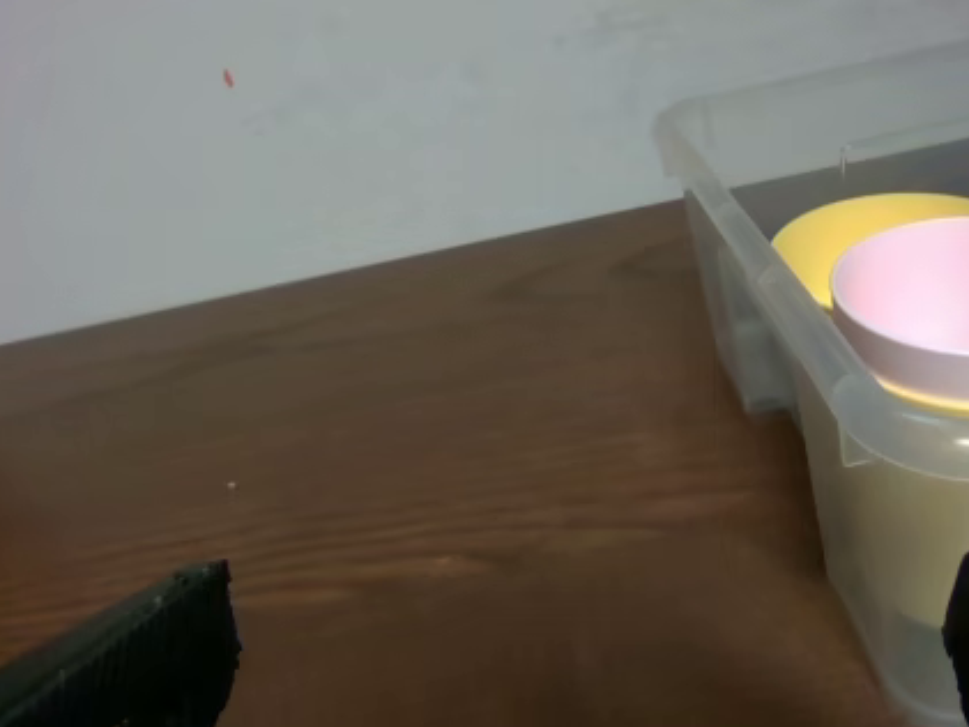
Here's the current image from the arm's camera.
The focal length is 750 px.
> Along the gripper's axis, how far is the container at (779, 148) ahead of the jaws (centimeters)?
Around 31.5cm.
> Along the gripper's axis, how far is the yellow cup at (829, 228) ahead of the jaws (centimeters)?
Around 30.6cm.
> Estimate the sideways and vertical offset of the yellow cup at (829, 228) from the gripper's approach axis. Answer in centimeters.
Right: 13.3cm, down: 5.3cm.
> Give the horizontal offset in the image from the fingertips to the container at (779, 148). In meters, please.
Right: 0.104m.
